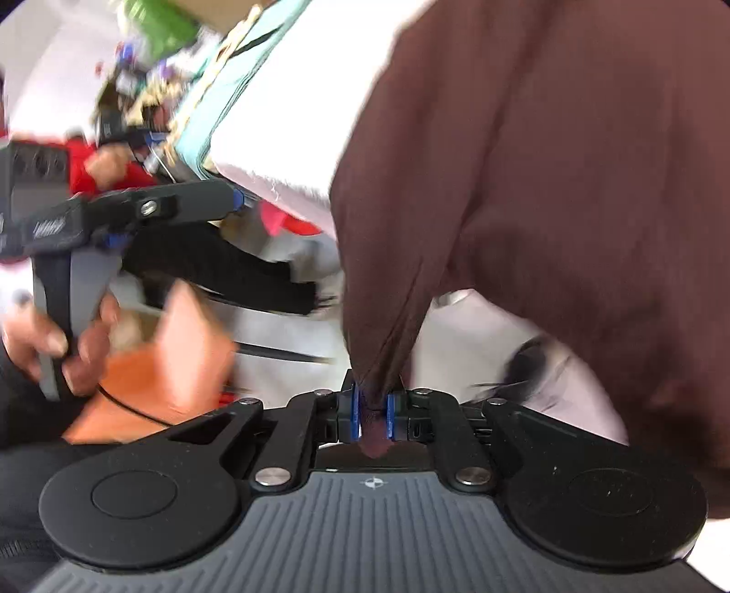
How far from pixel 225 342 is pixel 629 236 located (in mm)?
792

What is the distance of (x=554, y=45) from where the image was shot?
148mm

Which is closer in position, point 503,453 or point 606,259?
point 503,453

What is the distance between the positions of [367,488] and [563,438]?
4.8 cm

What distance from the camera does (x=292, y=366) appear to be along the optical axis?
1.134m

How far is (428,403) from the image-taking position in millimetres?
99

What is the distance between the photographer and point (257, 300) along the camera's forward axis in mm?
908

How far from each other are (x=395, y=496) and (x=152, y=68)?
1528 mm

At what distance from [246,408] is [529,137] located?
0.196 meters

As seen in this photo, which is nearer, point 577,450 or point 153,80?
point 577,450

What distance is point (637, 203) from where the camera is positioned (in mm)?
120

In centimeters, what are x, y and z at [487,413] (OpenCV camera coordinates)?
(3.1, 2.8, 8.6)

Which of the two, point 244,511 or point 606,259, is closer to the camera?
point 244,511

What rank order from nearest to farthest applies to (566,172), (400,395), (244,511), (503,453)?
1. (244,511)
2. (503,453)
3. (400,395)
4. (566,172)

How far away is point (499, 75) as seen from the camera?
170 mm

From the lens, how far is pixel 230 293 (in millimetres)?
851

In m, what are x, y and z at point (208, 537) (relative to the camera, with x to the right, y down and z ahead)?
(-0.026, 0.036, 0.040)

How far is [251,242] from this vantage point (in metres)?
1.390

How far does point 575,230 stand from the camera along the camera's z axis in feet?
0.489

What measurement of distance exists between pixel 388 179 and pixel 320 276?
0.919 m

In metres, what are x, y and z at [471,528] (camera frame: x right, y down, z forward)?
(0.016, 0.035, 0.045)

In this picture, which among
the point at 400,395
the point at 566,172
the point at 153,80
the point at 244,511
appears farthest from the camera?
the point at 153,80

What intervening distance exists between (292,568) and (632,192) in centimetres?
18.7
